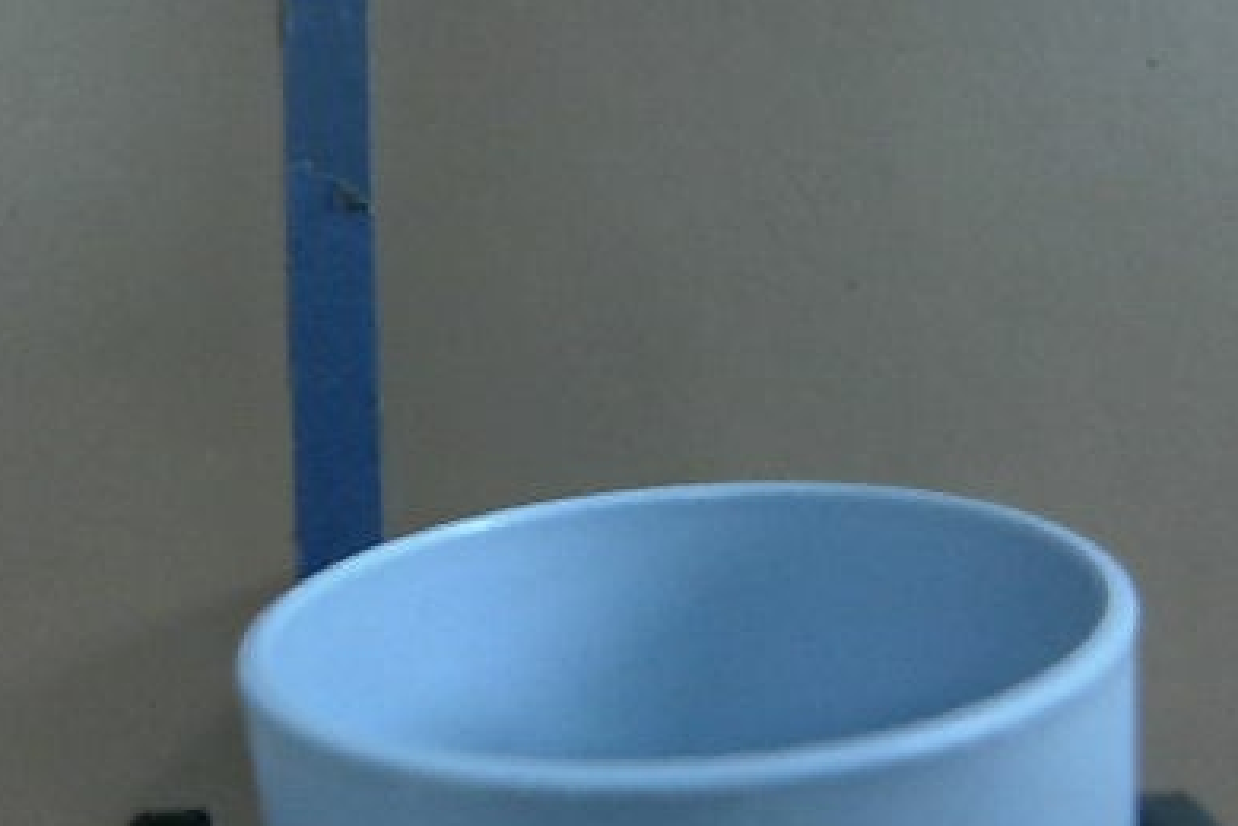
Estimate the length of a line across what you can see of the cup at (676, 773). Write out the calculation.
Physical size: about 8.6 cm
Opposite edges: (258, 773), (1134, 773)
Apparent size = 1134 - 258 = 876 px
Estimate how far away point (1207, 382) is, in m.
0.194
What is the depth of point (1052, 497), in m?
0.189
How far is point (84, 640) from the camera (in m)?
0.165
